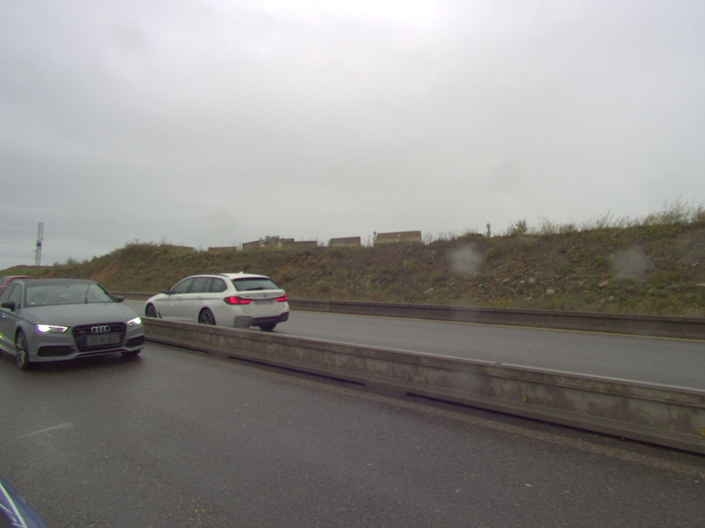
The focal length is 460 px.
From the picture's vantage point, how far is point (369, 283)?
80.8ft

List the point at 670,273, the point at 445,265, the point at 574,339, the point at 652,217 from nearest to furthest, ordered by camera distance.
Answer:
1. the point at 574,339
2. the point at 670,273
3. the point at 652,217
4. the point at 445,265

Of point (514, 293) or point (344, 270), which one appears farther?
point (344, 270)

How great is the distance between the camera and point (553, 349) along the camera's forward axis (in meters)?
8.67

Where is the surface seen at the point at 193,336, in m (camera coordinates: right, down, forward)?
(-3.12, 1.39, 9.29)

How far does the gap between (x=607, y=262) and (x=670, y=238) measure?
2538 millimetres

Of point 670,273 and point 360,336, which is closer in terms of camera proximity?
point 360,336

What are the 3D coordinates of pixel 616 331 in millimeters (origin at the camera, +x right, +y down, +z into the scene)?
(6225, 1537, 10636)

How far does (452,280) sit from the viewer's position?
23.0 metres

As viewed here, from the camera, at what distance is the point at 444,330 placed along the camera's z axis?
1191 cm

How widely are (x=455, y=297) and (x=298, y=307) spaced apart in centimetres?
1312

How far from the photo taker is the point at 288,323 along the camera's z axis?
928cm

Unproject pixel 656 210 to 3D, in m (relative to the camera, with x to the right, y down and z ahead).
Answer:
(13.51, -2.32, 19.99)

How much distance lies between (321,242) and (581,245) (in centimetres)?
1720

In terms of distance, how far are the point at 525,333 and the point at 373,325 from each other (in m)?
4.23

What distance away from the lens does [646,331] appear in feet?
33.6

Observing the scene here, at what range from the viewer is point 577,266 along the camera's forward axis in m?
19.8

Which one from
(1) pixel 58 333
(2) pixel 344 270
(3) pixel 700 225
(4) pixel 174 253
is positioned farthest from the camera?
(4) pixel 174 253

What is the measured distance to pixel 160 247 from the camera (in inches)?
2044

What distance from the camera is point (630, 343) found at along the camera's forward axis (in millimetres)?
9223

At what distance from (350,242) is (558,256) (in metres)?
16.8

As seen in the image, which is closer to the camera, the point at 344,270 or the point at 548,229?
the point at 548,229

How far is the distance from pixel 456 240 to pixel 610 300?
36.5ft
